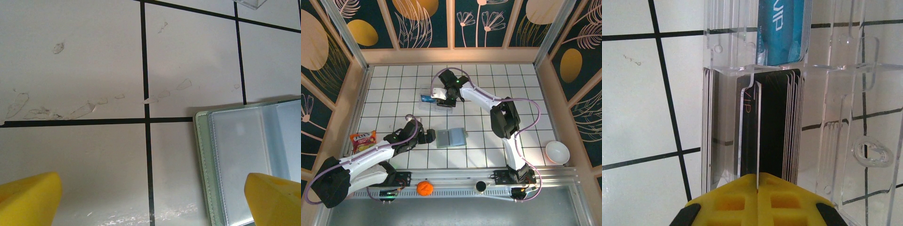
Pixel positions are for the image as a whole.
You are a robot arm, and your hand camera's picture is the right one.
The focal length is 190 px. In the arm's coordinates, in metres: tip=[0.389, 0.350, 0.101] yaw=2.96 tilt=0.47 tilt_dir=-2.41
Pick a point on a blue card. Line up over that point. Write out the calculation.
Blue card: pixel (783, 28)
Going straight down, the gripper lands at: (729, 143)
Gap right in the image ≈ 0.026 m
Gap up in the image ≈ 0.085 m
Image right, in the arm's axes = (cos(yaw), sin(yaw)) = (cos(2.96), sin(2.96)) = (-0.984, 0.181)
Image up, in the arm's axes = (-sin(yaw), cos(yaw)) = (-0.181, -0.984)
Move = gap right * image right + gap up * image up = 0.026 * (-0.984, 0.181) + 0.085 * (-0.181, -0.984) = (-0.041, -0.079) m
New position = tip + move = (0.389, 0.350) + (-0.041, -0.079) = (0.348, 0.271) m
Distance to move = sqrt((-0.041)^2 + (-0.079)^2) = 0.089 m
Already lined up (within 0.02 m)? 0.089 >= 0.02, so no
